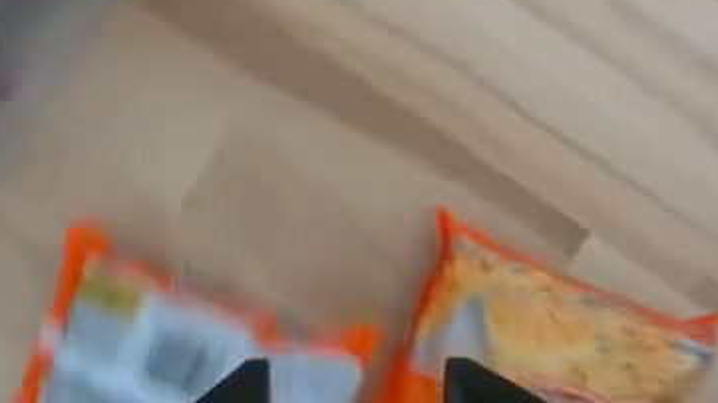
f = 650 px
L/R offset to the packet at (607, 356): right 10.6 cm
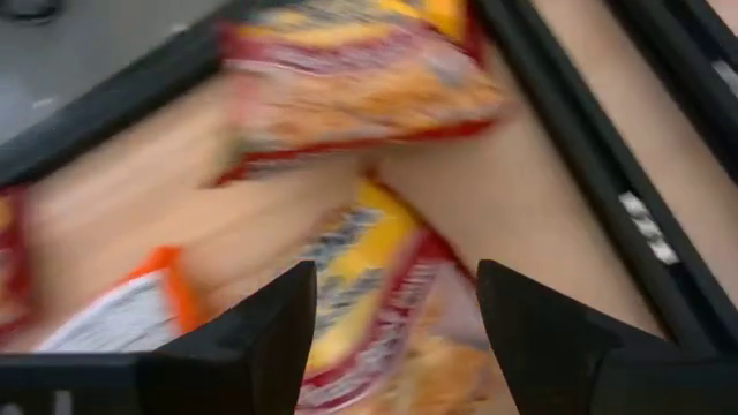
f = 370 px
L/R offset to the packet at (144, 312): left 13.6 cm
